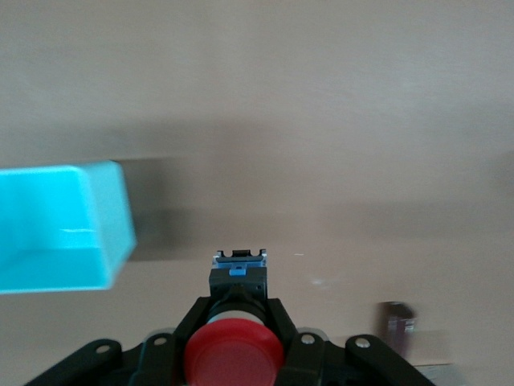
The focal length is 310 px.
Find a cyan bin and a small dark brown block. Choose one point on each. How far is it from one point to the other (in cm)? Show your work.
Cyan bin: at (60, 226), depth ≈ 33.1 cm
Small dark brown block: at (396, 322), depth ≈ 32.5 cm
Difference in the image plane ≈ 37.1 cm
Depth difference = 33.1 - 32.5 = 0.6 cm
Distance = √(difference in the image plane² + depth difference²) = √(37.1² + 0.6²) = 37.1 cm
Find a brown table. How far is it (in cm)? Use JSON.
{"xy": [337, 121], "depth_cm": 29.2}
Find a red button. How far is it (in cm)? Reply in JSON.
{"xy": [234, 352], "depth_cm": 11.2}
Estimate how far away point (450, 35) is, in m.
0.269
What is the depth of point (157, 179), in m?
0.313
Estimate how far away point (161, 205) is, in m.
0.320
